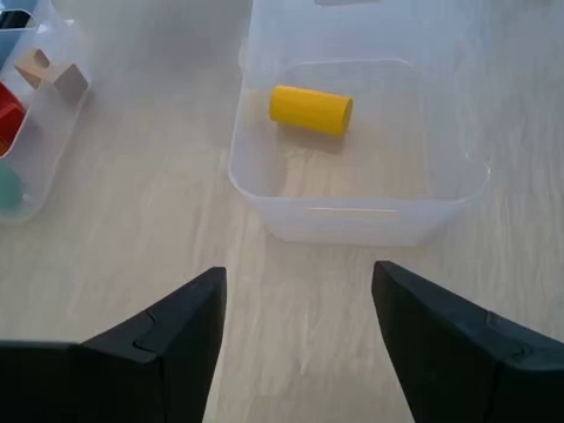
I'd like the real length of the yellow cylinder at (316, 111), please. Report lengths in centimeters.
6.3 cm

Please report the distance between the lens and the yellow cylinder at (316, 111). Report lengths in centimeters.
29.1 cm

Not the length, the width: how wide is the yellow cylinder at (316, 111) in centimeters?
2.8 cm

